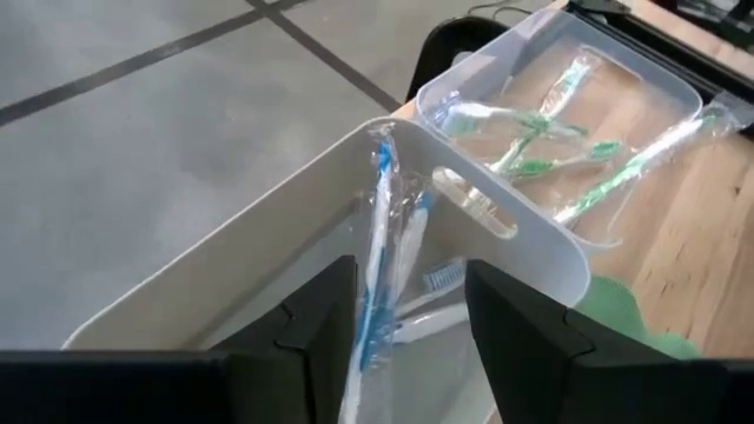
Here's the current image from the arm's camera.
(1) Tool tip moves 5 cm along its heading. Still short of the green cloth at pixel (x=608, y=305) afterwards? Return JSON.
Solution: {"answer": true}
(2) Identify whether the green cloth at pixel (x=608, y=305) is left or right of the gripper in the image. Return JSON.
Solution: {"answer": "right"}
